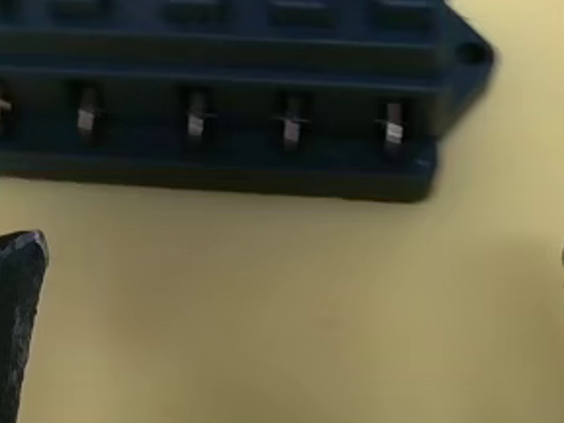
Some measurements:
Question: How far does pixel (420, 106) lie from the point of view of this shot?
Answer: Pixel (420, 106) sits 11.5 cm from the camera.

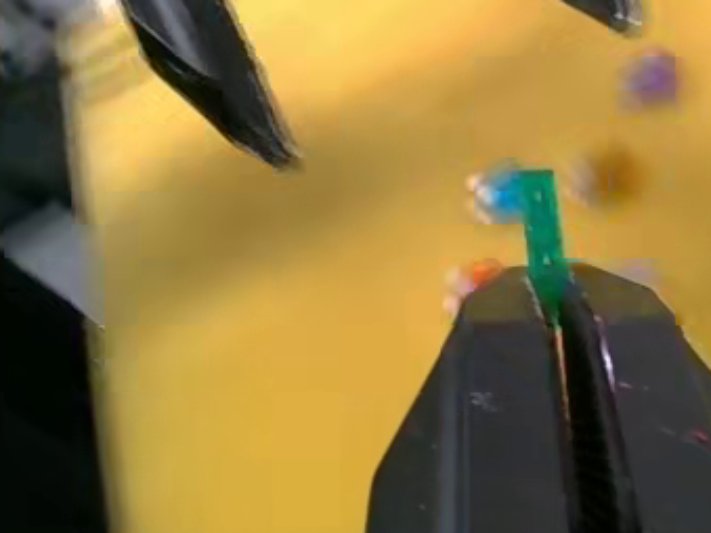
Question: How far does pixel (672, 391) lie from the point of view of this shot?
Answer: Pixel (672, 391) sits 6.6 cm from the camera.

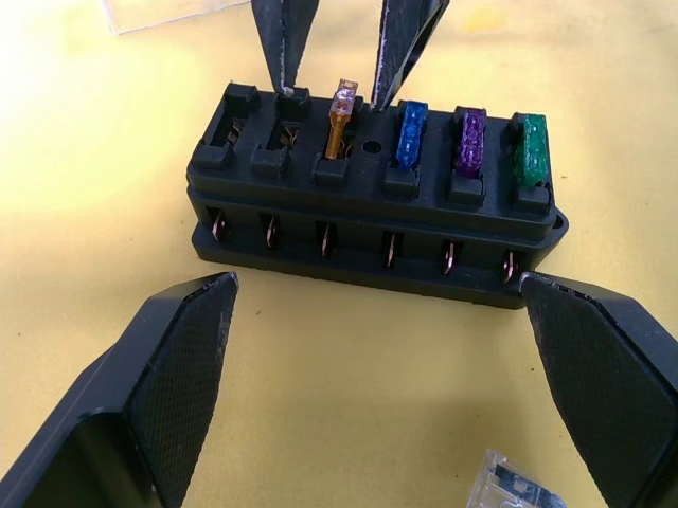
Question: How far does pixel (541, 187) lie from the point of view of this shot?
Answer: Pixel (541, 187) sits 10.1 cm from the camera.

